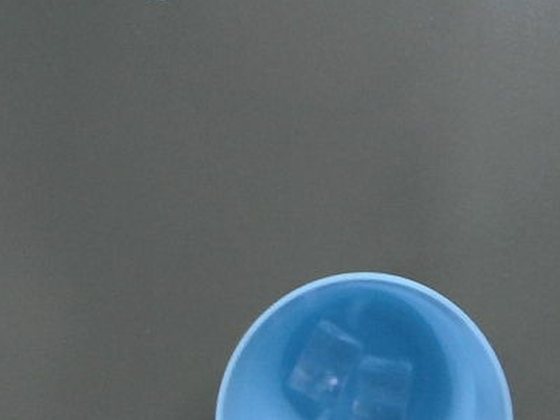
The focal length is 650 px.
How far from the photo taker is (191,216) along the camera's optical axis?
0.266 meters

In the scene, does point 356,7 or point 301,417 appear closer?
point 301,417

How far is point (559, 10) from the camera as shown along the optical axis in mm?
255

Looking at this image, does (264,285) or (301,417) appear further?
(264,285)

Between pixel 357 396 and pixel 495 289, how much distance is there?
0.219 ft

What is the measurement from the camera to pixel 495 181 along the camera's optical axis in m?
0.252

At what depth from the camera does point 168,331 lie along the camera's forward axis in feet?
0.861

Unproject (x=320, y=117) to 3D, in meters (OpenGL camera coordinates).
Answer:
(0.017, 0.038, -0.263)

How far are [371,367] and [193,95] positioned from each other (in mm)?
129

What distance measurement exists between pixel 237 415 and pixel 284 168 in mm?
105

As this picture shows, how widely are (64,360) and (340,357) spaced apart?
108 millimetres

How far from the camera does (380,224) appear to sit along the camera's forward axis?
25.6cm

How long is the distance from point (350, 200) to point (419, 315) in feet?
0.192

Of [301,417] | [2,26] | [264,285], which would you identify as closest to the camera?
[301,417]

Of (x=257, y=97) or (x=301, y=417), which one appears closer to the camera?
(x=301, y=417)

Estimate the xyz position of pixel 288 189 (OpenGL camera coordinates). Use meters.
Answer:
(0.003, 0.008, -0.262)

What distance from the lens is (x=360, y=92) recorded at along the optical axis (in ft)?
0.860

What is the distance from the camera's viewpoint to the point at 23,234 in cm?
27.3

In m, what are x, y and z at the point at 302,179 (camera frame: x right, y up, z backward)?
(0.009, 0.012, -0.262)

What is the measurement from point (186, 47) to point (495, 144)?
0.436ft

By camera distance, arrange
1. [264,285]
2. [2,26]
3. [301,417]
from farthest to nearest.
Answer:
[2,26] > [264,285] > [301,417]

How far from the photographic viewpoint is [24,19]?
0.924 ft

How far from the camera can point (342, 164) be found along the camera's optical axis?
260mm
